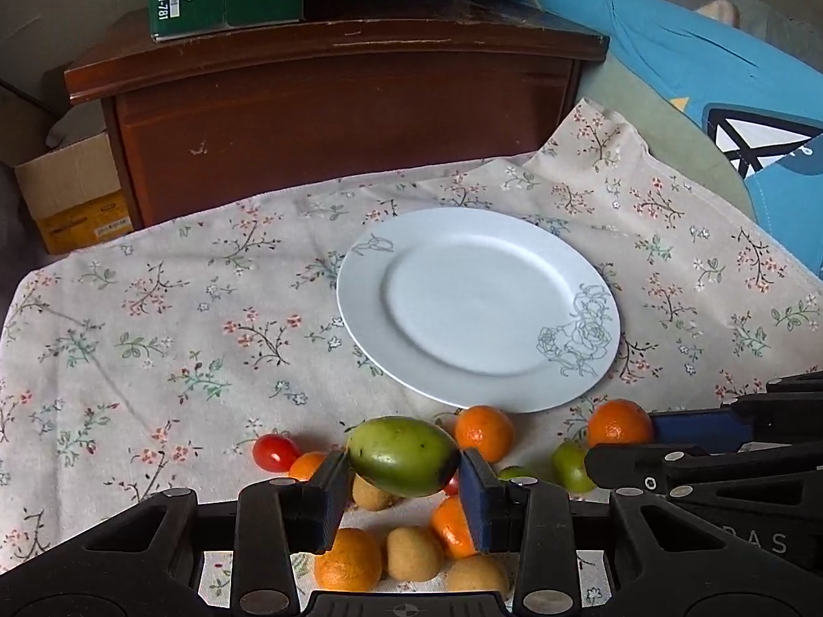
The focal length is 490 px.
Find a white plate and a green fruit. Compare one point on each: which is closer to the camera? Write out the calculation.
White plate: pixel (472, 307), depth ≈ 33.9 cm
Green fruit: pixel (404, 457), depth ≈ 14.0 cm
Compare the depths: 14.0 < 33.9
Answer: green fruit
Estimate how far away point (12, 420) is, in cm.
23.9
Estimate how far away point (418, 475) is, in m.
0.139
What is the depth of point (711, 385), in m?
0.308
